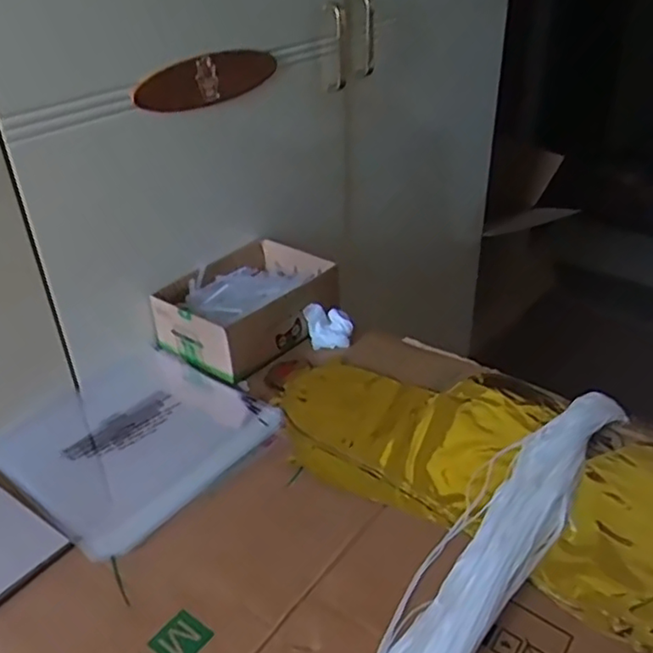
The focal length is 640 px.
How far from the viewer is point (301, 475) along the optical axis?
575 mm

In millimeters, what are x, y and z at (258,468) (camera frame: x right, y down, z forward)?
(-61, 127, 577)

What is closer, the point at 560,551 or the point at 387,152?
the point at 560,551

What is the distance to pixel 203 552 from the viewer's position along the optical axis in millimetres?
504

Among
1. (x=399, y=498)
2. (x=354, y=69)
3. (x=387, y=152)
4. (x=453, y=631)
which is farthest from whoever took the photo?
(x=387, y=152)

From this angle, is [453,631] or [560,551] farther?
[560,551]

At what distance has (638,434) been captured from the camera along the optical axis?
24.63 inches

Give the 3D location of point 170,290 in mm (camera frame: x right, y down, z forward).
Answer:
(-179, -41, 739)

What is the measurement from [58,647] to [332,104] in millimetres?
709

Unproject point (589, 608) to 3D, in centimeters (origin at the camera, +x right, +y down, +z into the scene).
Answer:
(19.0, 20.4, 46.6)

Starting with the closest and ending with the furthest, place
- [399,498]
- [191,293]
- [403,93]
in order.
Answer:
[399,498] → [191,293] → [403,93]

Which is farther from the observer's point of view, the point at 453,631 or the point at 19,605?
the point at 19,605

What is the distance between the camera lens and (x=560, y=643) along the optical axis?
17.55 inches

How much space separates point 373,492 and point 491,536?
113 millimetres

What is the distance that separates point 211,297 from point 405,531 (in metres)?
0.348

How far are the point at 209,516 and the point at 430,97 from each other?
111.9 cm

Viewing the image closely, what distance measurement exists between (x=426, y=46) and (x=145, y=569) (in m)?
1.129

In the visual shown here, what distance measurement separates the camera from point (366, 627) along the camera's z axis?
45.5cm

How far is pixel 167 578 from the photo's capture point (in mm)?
485

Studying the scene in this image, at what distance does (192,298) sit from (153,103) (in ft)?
0.712

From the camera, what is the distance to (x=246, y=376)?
69.3 cm

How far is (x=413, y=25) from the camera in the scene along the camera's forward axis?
127.2 centimetres

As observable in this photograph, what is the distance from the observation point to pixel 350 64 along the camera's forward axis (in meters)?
0.882
